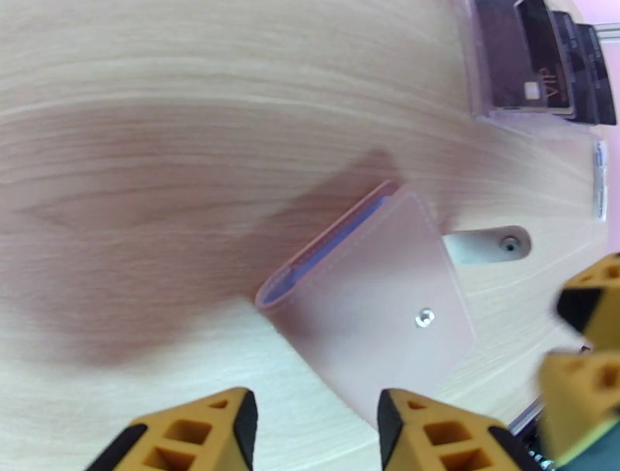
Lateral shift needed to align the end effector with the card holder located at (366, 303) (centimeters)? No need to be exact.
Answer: 2 centimeters to the right
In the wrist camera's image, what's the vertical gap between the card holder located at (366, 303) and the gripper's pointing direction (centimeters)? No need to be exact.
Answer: 1 centimeter up
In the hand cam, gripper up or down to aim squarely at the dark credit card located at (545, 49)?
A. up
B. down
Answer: A
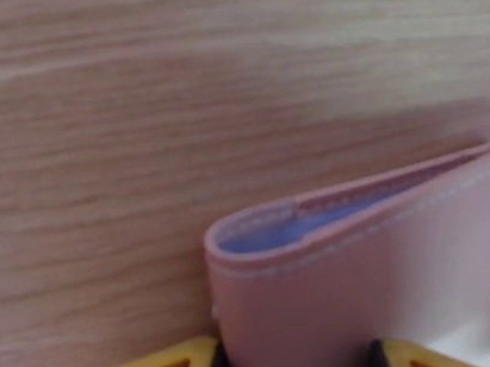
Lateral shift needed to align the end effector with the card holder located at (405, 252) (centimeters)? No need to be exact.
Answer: 2 centimeters to the right
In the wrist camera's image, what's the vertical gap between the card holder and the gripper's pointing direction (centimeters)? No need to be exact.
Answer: 2 centimeters up
